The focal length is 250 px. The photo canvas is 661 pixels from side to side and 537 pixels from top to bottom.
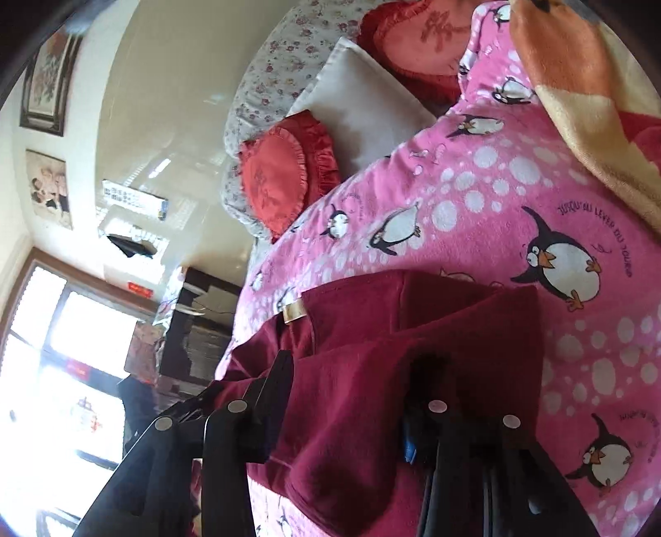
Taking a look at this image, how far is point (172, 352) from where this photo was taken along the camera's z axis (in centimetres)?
138.0

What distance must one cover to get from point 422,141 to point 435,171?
0.166 ft

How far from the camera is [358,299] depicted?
0.620 feet

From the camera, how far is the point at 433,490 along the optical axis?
0.147 ft

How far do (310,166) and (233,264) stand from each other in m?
1.365

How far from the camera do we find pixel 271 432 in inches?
2.89

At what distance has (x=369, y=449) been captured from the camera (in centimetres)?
8.0

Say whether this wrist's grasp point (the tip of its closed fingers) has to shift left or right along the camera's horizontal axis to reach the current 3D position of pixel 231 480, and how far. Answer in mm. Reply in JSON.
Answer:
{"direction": "left", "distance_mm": 26}

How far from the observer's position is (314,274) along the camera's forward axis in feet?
0.899

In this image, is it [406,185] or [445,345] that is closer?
[445,345]

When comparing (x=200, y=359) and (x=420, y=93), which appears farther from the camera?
(x=200, y=359)

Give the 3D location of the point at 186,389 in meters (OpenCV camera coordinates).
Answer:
(-1.315, 0.869, 1.914)

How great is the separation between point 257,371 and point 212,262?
63.06 inches

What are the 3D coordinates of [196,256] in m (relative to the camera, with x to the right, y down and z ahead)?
(-0.979, -0.264, 1.636)

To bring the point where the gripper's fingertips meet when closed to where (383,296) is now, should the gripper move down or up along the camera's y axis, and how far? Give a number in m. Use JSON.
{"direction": "up", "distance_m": 0.035}

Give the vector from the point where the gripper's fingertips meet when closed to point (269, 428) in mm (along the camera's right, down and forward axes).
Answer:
(-21, 7, -57)

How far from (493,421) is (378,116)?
1.897ft

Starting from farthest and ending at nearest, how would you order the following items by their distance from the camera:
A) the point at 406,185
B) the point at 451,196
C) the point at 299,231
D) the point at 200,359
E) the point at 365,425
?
the point at 200,359 > the point at 299,231 > the point at 406,185 > the point at 451,196 > the point at 365,425

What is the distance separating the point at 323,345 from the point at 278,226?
54.6cm

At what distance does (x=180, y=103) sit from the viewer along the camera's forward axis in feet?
2.478

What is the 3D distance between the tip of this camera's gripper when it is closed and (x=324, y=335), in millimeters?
90

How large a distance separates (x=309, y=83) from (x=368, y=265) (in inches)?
25.86

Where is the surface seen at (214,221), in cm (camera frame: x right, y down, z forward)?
(-70.9, -43.6, 137.9)

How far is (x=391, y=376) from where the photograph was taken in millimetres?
89

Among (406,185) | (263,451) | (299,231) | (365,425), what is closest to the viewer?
(263,451)

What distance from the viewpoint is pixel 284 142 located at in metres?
0.512

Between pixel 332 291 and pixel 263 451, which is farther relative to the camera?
pixel 332 291
